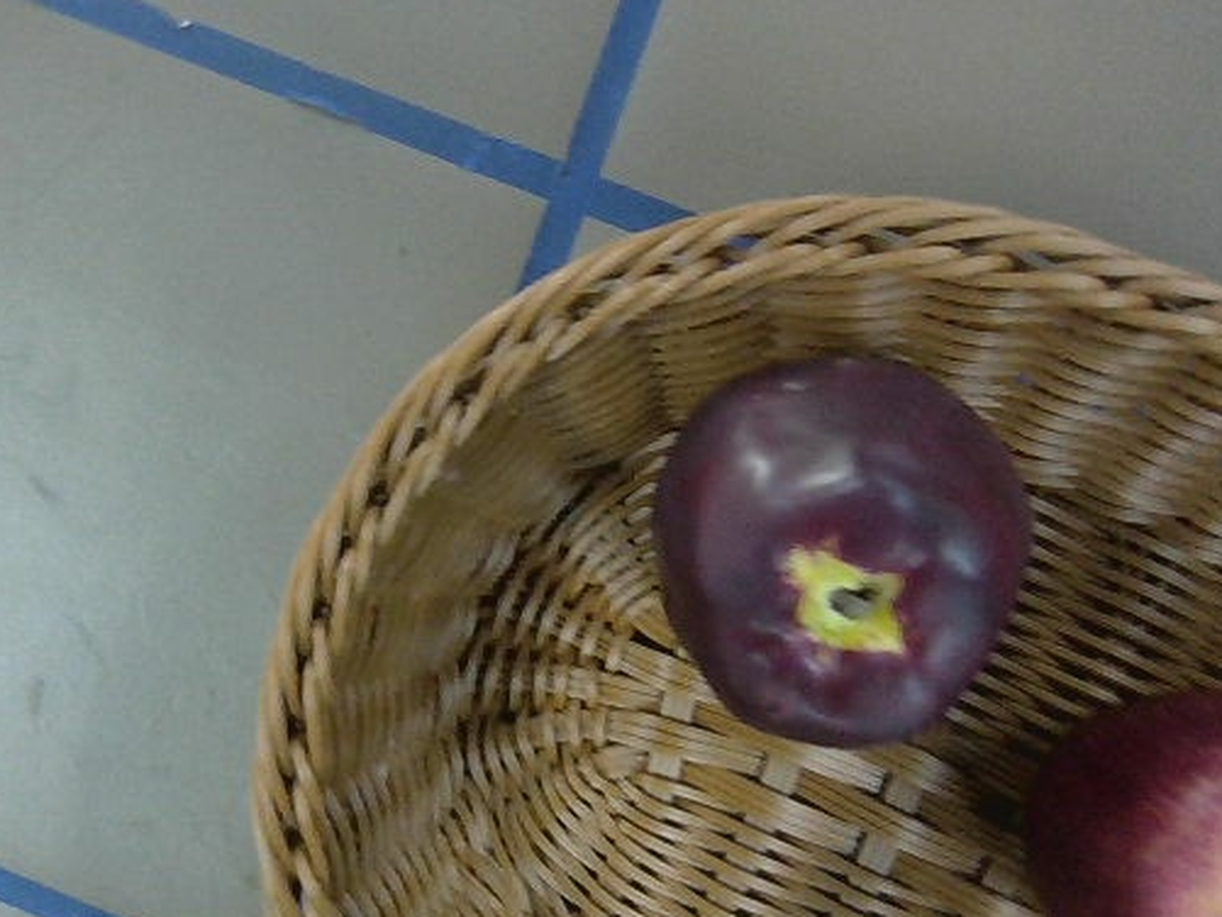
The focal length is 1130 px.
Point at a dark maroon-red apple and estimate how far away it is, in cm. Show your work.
Location: (842, 510)
Endpoints: (842, 359), (842, 745)
Size in the image = 745 - 359 = 386 px
Actual size ≈ 7.6 cm
Depth = focal length · actual size / size in the image = 1130 · 7.6 / 386 = 22.2 cm
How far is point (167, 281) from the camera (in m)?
0.30
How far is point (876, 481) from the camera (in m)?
0.21
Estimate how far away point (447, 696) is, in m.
0.29
